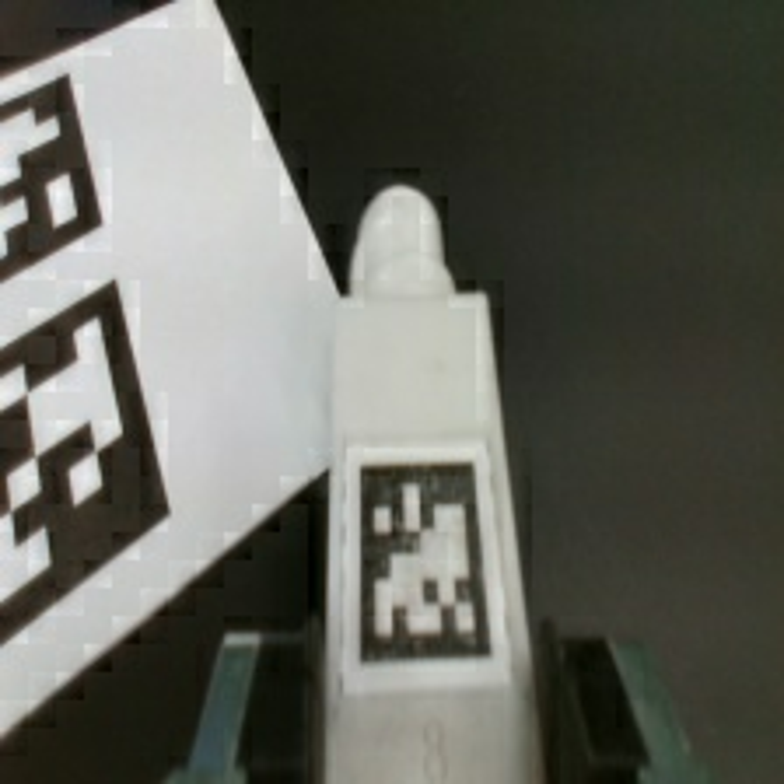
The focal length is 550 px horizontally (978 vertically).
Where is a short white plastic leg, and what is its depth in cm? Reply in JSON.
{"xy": [414, 351], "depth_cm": 8.9}
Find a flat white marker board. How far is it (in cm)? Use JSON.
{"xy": [218, 218], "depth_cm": 15.8}
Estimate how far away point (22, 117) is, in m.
0.172
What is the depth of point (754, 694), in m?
0.112
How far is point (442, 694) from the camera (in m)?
0.070
